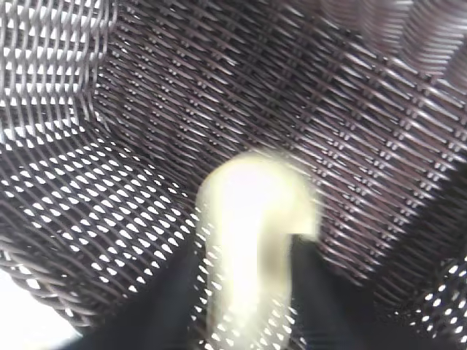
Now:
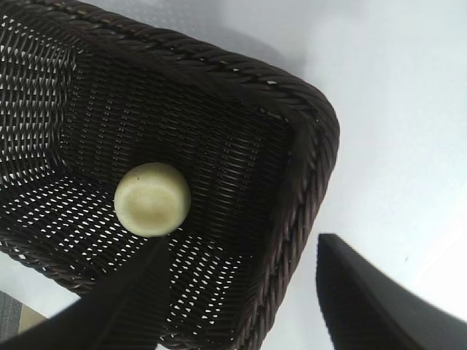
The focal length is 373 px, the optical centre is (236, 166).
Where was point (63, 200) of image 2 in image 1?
[97, 182]
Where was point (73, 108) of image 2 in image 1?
[124, 34]
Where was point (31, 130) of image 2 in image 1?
[55, 61]
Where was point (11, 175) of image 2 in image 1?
[17, 129]
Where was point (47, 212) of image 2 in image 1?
[73, 201]
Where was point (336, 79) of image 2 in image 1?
out of view
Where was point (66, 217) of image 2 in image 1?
[103, 214]
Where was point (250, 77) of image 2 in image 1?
out of view
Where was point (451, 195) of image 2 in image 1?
out of view
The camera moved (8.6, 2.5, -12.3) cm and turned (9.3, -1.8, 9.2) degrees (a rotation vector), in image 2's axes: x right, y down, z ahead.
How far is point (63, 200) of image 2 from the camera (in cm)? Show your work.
Same point in image 1: (97, 182)
Lens distortion: small
With the camera's turn undone = (97, 182) rotated by (-9.3, 1.8, -9.2) degrees = (116, 264)
Disparity in y = 264 - 200 = 64 px
Pixels from centre = 264 - 166 = 98 px
Depth = (focal length · move down - pixels from centre · move ahead) / disparity = (373 · 2.5 - 98 · (-12.3)) / 64 = (932.5 - (-1205.4)) / 64 = 2137.9 / 64 = 33.4 cm
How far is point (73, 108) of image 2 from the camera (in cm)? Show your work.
Same point in image 1: (124, 34)
Lens distortion: small
With the camera's turn undone = (124, 34) rotated by (-9.3, 1.8, -9.2) degrees = (127, 117)
Disparity in x = 127 - 73 = 54 px
Pixels from centre = 127 - 236 = -109 px
Depth = (focal length · move right - pixels from centre · move ahead) / disparity = (373 · 8.6 - (-109) · (-12.3)) / 54 = (3207.8 - 1340.7) / 54 = 1867.1 / 54 = 34.6 cm
